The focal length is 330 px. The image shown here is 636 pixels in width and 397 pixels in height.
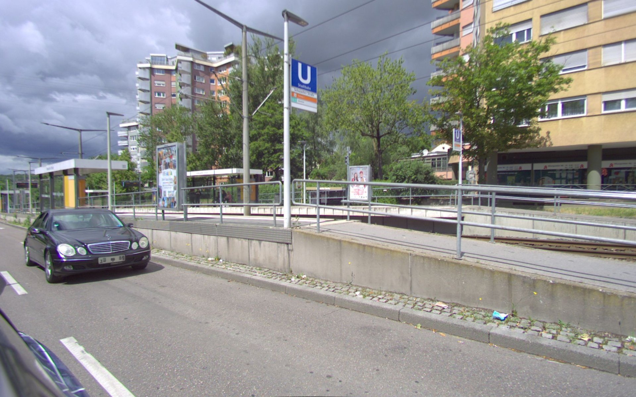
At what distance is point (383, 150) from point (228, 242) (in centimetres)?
2927

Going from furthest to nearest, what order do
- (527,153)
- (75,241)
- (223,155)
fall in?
(223,155)
(527,153)
(75,241)

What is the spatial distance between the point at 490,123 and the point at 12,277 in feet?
73.2

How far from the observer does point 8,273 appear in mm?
7597

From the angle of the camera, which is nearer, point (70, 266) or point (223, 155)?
point (70, 266)

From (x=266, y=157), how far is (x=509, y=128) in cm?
3120

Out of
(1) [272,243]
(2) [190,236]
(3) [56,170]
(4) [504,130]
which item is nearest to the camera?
(1) [272,243]

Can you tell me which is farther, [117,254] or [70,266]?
[117,254]

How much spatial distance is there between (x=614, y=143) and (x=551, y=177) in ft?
13.8

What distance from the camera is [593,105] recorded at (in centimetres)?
2007

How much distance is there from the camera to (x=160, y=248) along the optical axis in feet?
31.4

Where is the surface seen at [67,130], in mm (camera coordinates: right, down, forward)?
(-26020, -6839, 34983)

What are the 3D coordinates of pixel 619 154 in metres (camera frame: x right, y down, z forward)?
(20.41, -2.74, 22.02)

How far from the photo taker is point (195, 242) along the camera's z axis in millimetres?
8270

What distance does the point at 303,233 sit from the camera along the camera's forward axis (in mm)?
5794

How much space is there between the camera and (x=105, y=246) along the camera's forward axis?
274 inches

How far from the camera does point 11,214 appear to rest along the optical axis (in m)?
36.2

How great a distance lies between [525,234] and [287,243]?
982 centimetres

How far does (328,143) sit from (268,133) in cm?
1831

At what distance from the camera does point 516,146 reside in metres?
20.3

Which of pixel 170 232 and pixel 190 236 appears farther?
pixel 170 232

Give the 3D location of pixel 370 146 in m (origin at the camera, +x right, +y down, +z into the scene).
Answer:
(7.13, -6.13, 40.94)

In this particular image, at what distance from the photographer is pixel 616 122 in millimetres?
19322
